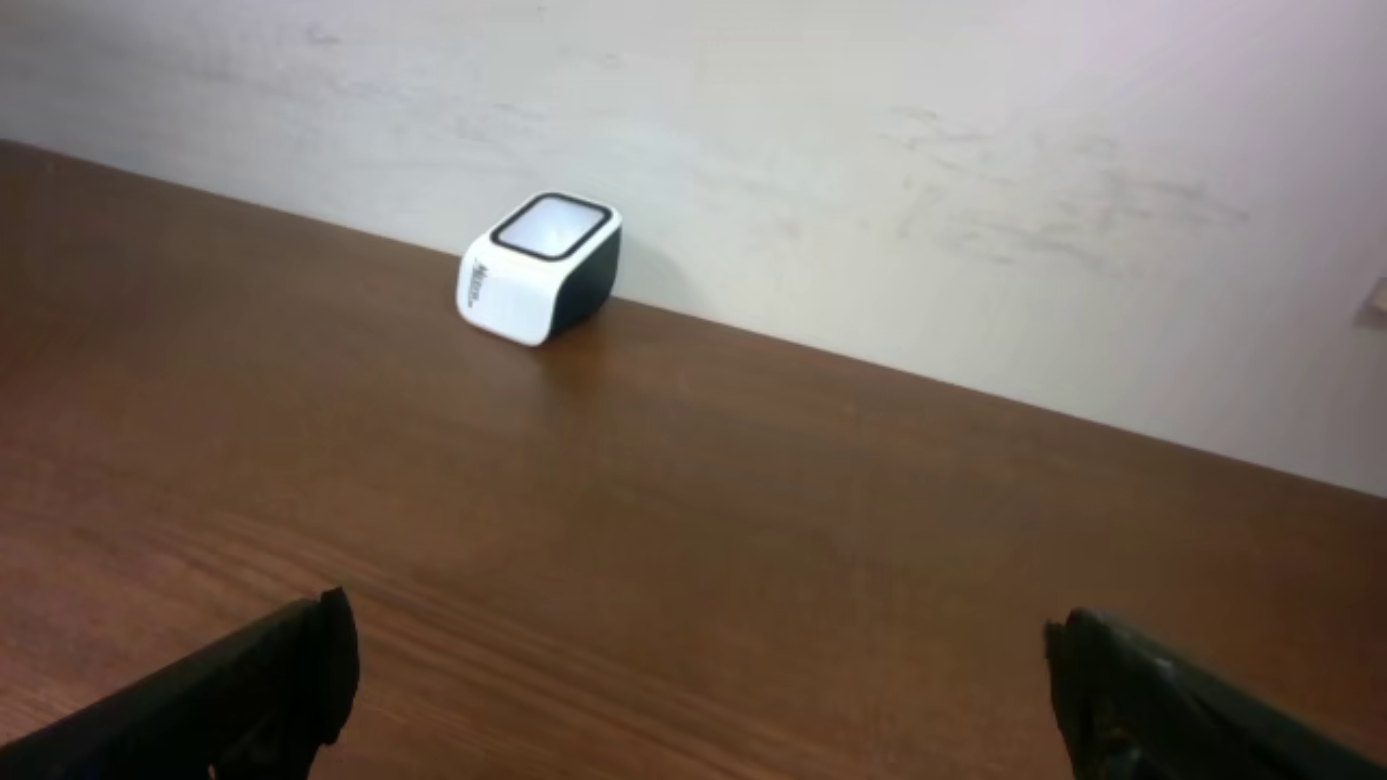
* **width of the white barcode scanner at (536, 274):** 12.2 cm
